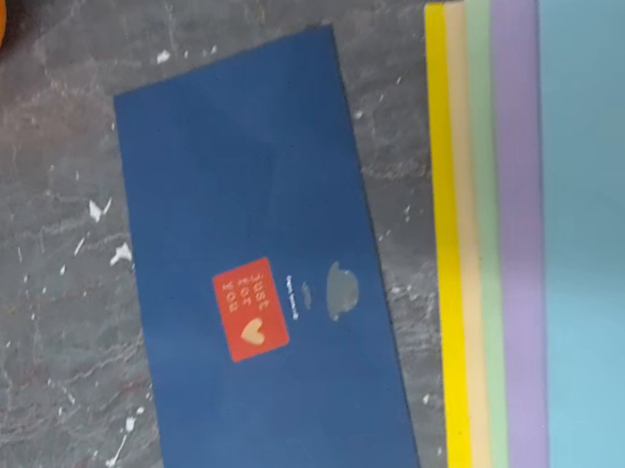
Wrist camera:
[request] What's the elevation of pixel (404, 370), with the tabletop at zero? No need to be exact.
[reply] 0mm
